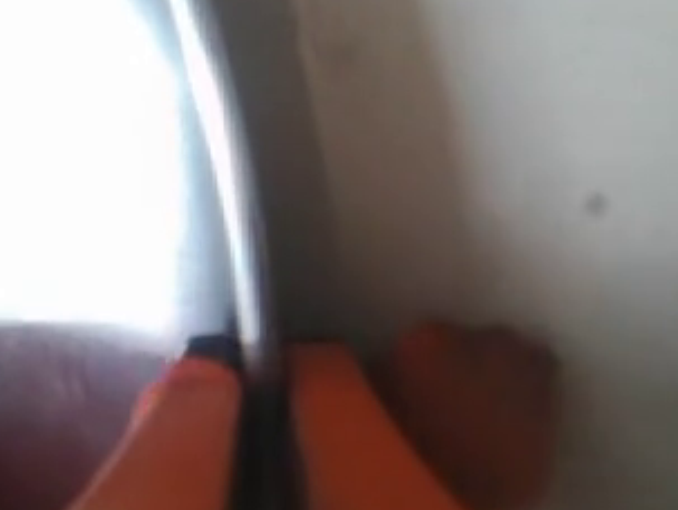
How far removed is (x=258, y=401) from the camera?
110 millimetres

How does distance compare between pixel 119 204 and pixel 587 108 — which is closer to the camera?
pixel 587 108

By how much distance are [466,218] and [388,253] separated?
0.010m

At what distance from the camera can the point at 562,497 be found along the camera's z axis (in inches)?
4.67

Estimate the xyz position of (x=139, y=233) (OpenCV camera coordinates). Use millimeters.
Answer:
(-22, -2, 123)

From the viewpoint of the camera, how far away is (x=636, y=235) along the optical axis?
10.5 cm

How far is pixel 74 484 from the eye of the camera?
138mm

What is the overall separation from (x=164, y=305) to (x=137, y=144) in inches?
0.73

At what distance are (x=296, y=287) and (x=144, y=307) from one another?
0.017m

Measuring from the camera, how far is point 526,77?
0.104 meters

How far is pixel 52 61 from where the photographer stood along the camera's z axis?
121mm

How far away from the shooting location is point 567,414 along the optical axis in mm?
115

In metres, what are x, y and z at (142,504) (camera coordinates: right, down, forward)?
(-0.015, 0.018, 0.084)

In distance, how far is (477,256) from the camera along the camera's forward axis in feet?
0.372

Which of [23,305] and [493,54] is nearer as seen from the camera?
[493,54]

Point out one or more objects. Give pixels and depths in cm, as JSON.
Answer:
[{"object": "plate", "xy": [50, 150], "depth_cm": 12.6}]

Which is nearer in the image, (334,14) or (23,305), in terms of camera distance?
(334,14)
